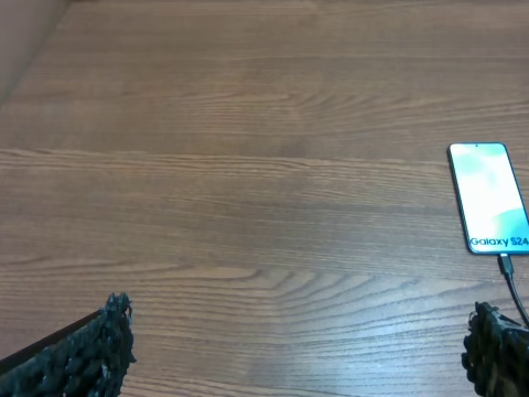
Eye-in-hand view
In this image, is the phone less than 60 cm from the tips of the fingers?
Yep

